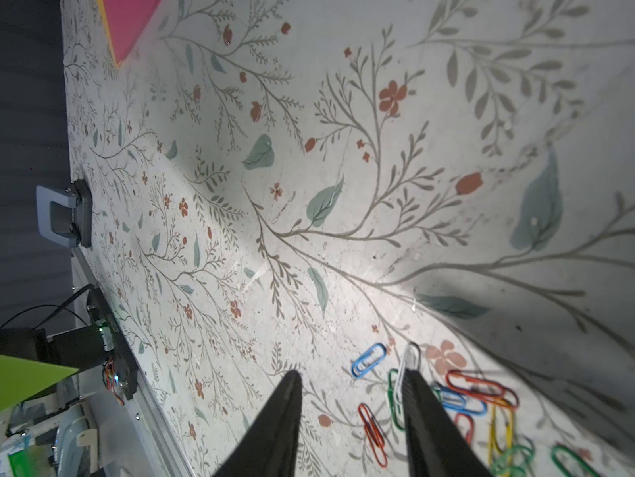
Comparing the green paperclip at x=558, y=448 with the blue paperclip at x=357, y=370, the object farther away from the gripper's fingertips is the green paperclip.
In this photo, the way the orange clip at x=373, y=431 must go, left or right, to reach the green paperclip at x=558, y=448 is right.
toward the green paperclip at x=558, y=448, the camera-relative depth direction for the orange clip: closer
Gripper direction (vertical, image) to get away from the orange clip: up.
